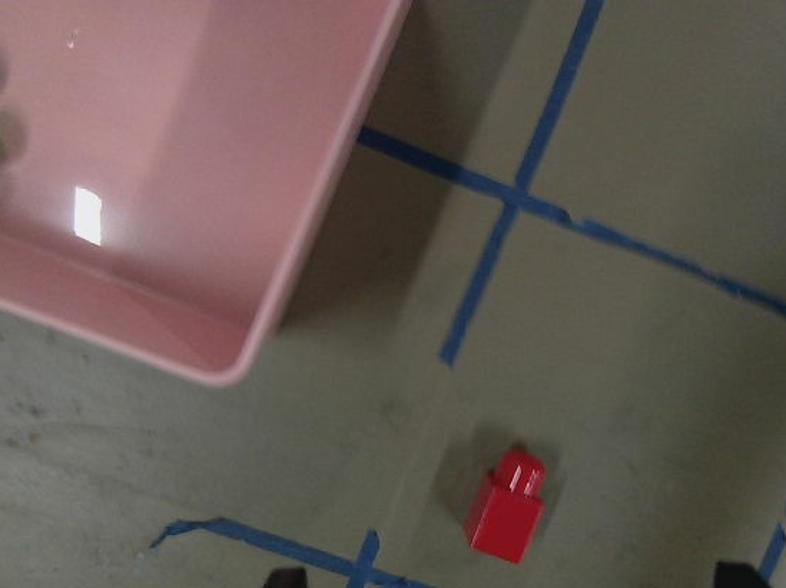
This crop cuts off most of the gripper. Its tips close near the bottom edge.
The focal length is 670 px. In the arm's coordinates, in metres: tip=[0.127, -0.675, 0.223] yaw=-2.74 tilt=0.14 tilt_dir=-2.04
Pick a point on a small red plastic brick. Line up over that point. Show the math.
Small red plastic brick: at (507, 508)
Where the gripper would land: (439, 434)
Offset right in the image: about 0.035 m
Offset up in the image: about -0.038 m
Image right, in the arm's axes = (cos(yaw), sin(yaw)) = (cos(-2.74), sin(-2.74)) = (-0.920, -0.391)
Image up, in the arm's axes = (-sin(yaw), cos(yaw)) = (0.391, -0.920)
Move = offset right * image right + offset up * image up = 0.035 * (-0.920, -0.391) + (-0.038) * (0.391, -0.920) = (-0.047, 0.021) m
Target = tip + move = (0.127, -0.675) + (-0.047, 0.021) = (0.080, -0.654) m
Distance to move = sqrt((-0.047)^2 + 0.021^2) = 0.051 m
Lined up already (within 0.02 m)? 0.051 >= 0.02, so no
